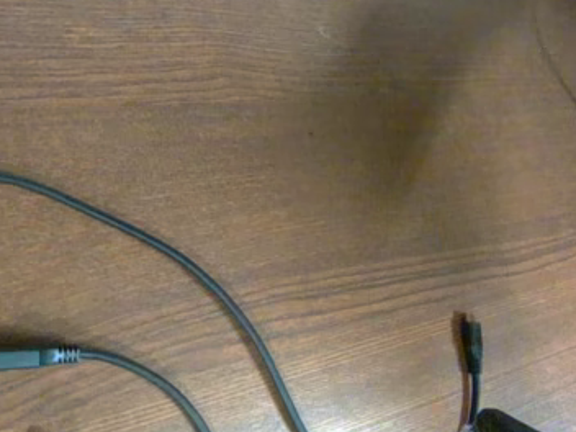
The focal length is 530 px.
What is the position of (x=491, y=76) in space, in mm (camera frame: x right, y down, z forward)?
(188, -130, 528)

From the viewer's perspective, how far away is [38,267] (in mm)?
274

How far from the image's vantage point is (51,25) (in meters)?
0.316

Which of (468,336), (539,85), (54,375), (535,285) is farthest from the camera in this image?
(539,85)

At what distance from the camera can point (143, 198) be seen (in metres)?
0.316

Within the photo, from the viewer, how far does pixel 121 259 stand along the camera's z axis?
0.299m

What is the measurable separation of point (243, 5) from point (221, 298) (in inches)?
8.63

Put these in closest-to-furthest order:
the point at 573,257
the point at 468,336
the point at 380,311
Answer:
the point at 380,311 < the point at 468,336 < the point at 573,257

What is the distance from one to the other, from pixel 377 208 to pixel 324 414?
156 mm

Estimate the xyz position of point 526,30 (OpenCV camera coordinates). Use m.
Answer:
(0.239, -0.187, 0.579)

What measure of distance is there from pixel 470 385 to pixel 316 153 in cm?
20.8

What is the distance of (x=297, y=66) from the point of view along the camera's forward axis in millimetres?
408

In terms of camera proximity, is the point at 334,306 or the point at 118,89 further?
the point at 334,306

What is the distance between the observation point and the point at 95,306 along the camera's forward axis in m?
0.283

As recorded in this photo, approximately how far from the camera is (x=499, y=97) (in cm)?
52.5

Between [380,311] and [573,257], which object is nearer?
[380,311]

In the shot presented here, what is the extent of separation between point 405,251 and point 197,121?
18.2cm

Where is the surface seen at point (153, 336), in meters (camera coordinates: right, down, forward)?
(-0.078, 0.069, 0.296)

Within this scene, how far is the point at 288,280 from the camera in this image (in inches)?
13.89

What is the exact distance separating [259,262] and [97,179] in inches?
4.50

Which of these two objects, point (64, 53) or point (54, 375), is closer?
point (54, 375)

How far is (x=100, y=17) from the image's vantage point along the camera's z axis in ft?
1.100

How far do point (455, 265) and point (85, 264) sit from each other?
0.938ft
